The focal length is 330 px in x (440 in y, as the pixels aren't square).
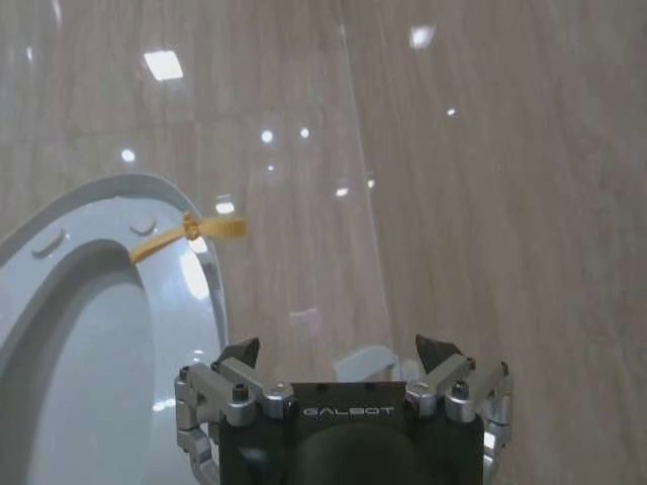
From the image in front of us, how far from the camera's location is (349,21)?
2.733 feet

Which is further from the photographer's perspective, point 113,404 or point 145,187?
point 145,187

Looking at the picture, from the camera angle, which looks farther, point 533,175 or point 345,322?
point 345,322

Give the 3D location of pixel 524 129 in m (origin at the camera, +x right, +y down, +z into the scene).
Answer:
(0.170, -0.076, 0.280)

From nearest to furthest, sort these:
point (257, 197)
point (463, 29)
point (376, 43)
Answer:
point (463, 29) < point (376, 43) < point (257, 197)

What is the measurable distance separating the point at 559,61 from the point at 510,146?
6.8cm

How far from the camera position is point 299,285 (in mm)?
733

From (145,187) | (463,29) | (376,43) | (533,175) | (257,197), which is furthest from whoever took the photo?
(257,197)

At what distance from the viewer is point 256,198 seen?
30.19 inches

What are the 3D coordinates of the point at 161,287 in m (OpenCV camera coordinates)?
(-0.201, 0.037, 0.401)

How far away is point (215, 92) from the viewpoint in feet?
2.697

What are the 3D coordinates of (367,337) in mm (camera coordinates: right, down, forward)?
(90, 148, 719)

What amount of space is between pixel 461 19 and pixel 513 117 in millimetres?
122

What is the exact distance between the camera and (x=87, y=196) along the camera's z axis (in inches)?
18.01

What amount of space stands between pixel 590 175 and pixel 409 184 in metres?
0.323

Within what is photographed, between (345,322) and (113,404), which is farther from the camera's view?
(345,322)

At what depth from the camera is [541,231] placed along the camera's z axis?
0.885 ft

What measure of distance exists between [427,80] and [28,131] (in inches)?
34.77

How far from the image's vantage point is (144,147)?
0.772m

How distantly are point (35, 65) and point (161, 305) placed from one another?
761 millimetres

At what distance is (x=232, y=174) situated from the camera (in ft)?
2.541

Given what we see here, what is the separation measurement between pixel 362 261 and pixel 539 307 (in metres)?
0.489

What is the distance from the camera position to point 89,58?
0.817m
